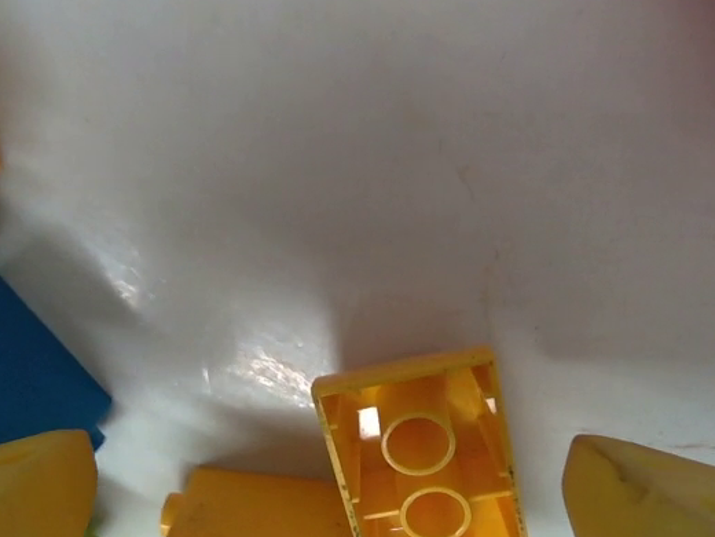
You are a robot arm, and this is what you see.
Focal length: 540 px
The z-distance from the camera to the upturned yellow brick @ column 429, row 486 is 0.100 metres.
The distance from point column 107, row 245 to the upturned yellow brick @ column 429, row 486 is 0.079 metres.
The segment joining point column 127, row 386 and point column 347, row 468 has a length of 0.054 metres.
Measured point to point, point column 116, row 26 and point column 446, row 164 are 0.067 metres apart.
